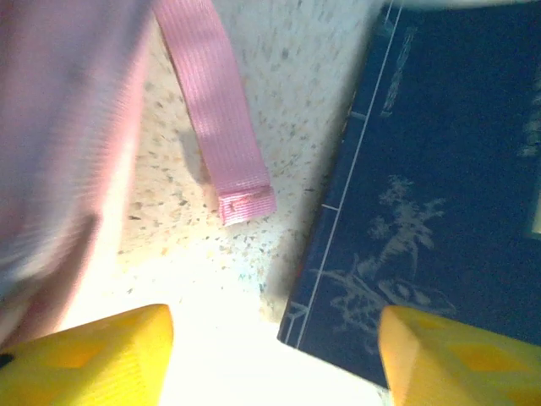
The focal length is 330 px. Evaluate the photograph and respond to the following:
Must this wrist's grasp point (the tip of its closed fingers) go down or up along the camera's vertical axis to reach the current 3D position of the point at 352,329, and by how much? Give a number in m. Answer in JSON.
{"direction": "down", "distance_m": 0.022}

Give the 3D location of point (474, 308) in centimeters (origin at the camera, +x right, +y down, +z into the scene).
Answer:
(8.0, 4.1, 12.7)

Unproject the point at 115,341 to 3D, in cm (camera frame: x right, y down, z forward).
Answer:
(-3.3, 2.9, 6.9)

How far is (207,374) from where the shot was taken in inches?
6.08

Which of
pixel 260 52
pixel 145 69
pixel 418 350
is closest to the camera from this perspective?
pixel 418 350

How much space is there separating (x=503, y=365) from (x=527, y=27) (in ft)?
0.49

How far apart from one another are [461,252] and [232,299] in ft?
0.34

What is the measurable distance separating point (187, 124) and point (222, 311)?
8.7 centimetres

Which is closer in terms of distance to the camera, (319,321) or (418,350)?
(418,350)

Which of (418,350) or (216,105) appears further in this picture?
(216,105)

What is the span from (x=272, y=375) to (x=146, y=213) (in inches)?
4.13

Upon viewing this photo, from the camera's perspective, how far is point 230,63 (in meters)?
0.15

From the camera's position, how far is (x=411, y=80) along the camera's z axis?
0.16 m

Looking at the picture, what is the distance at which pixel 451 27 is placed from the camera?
0.514ft

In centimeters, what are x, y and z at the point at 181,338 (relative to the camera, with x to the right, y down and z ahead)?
(-4.0, 6.1, 14.8)

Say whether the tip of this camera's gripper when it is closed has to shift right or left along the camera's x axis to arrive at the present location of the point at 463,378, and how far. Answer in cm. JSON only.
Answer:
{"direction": "right", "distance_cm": 3.2}

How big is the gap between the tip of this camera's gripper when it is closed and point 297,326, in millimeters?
65

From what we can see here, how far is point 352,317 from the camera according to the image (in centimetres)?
14.6

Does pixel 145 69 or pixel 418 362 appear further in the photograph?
pixel 145 69

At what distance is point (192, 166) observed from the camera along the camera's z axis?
5.70 inches

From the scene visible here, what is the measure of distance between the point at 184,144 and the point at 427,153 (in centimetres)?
10.9

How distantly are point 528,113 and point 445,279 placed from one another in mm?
77

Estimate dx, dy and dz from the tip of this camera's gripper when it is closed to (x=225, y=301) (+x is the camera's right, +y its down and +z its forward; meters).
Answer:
(-0.023, 0.013, 0.063)

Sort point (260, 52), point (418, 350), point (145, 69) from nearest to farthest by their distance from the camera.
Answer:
point (418, 350)
point (145, 69)
point (260, 52)

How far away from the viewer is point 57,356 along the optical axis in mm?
67

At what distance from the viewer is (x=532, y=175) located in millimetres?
129

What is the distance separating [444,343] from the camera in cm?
6.8
